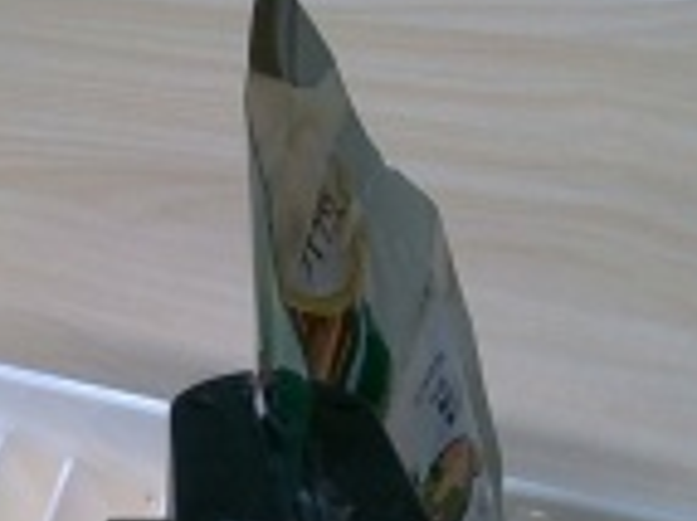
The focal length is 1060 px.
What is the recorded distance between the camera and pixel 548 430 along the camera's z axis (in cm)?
31.3

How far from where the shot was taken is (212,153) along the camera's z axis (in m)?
0.388

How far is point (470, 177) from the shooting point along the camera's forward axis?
14.19 inches

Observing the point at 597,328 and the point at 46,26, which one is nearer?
the point at 597,328

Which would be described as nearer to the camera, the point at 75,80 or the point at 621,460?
the point at 621,460

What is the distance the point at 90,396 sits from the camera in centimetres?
24.2

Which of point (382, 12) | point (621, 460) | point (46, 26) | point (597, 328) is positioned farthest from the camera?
point (46, 26)

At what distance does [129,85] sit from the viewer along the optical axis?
1.357 feet

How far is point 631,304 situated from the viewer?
328 millimetres

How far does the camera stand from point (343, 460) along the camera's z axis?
92mm

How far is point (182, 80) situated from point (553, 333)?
0.173 metres

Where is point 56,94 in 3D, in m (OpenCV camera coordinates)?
(-0.117, -0.067, 0.420)

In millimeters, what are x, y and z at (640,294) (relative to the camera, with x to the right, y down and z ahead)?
(83, 11, 329)

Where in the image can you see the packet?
(353, 299)

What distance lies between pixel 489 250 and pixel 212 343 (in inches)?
3.64

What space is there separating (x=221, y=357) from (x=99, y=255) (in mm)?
67

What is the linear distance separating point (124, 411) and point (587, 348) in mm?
146

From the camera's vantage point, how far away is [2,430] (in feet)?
0.903
